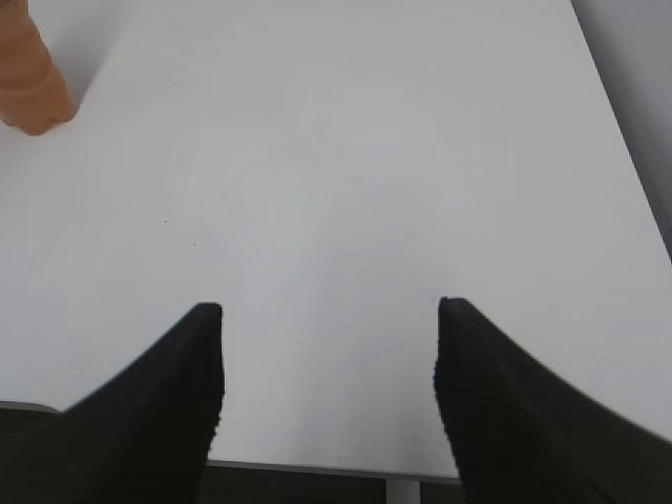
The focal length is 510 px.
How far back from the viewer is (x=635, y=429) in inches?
2.80

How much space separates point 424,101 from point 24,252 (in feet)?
1.195

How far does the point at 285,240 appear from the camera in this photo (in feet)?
1.292

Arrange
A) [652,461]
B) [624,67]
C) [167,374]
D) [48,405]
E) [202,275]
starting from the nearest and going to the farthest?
[652,461] → [167,374] → [48,405] → [202,275] → [624,67]

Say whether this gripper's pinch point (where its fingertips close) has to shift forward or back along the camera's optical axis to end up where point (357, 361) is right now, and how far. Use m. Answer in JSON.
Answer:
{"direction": "forward", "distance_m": 0.217}

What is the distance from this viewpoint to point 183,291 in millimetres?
363

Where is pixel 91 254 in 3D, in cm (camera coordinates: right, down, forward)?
(-17.9, 1.6, 37.7)

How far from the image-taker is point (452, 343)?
107 mm

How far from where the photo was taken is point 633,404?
13.04 inches

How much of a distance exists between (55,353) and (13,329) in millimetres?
36

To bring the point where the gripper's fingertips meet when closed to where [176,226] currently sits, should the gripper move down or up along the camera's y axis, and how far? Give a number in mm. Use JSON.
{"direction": "up", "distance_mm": 31}

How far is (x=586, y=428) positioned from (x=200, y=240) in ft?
1.142

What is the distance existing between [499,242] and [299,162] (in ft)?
0.584

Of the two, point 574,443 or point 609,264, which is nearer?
point 574,443

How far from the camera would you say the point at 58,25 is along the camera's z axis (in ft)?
1.786

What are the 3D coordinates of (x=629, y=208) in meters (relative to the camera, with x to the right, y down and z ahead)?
(0.241, -0.020, 0.430)

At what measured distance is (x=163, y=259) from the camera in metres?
0.378

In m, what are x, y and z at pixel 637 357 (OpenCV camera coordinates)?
(0.202, 0.084, 0.351)

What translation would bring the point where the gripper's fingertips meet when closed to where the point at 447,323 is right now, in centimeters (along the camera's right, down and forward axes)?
(2.4, -0.6, -1.3)

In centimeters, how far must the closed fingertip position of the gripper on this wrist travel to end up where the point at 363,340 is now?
23.2

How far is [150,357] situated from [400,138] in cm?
40.3

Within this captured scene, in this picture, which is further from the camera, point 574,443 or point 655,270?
point 655,270

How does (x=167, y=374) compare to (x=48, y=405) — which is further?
(x=48, y=405)

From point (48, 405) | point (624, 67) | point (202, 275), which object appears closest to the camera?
point (48, 405)

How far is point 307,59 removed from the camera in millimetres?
534

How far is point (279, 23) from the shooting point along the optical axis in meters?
0.571

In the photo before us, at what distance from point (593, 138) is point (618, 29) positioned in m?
0.167
